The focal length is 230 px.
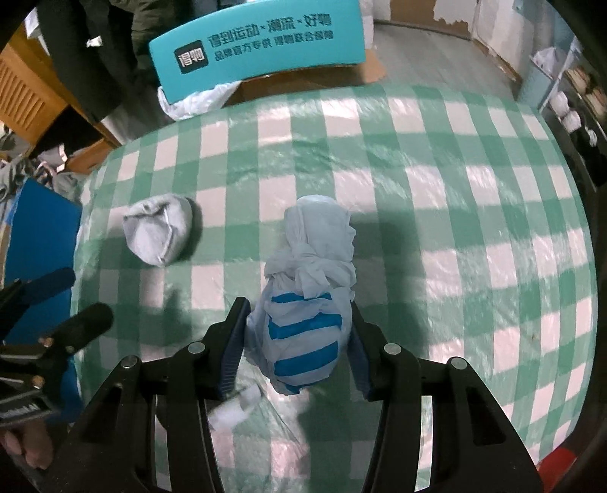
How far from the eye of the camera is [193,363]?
66 mm

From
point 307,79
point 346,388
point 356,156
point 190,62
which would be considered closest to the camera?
point 346,388

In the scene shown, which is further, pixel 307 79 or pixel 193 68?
pixel 307 79

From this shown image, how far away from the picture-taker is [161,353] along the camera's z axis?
6.34 inches

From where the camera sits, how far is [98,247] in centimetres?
19.0

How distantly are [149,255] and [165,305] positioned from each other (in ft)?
0.169

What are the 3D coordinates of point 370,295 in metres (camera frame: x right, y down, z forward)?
(0.052, 0.034, 0.152)

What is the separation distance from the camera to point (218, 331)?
85 millimetres

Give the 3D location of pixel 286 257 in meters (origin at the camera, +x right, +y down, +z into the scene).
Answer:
(-0.003, 0.005, 0.100)

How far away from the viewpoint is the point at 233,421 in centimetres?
12.4

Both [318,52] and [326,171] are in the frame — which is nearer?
[326,171]

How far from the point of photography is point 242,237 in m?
0.178

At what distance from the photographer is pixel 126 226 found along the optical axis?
0.146 metres

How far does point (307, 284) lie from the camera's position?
3.43 inches

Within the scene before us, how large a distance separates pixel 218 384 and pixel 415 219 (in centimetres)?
16.1

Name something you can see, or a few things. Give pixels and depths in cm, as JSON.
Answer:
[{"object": "green checked tablecloth", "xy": [455, 190], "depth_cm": 15.2}]

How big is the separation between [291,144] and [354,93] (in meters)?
0.076

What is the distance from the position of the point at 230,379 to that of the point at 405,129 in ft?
0.694
